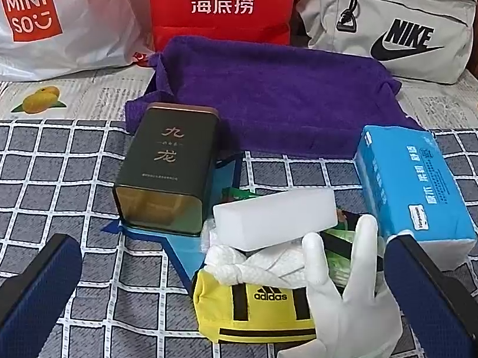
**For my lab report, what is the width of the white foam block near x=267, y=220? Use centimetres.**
3.6 centimetres, roughly.

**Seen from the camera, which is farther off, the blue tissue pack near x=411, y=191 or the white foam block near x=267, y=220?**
The blue tissue pack is further away.

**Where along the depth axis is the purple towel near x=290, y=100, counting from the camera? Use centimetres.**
Estimated at 49.5 centimetres.

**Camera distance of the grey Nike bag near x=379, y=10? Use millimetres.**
Roughly 534 millimetres from the viewpoint.

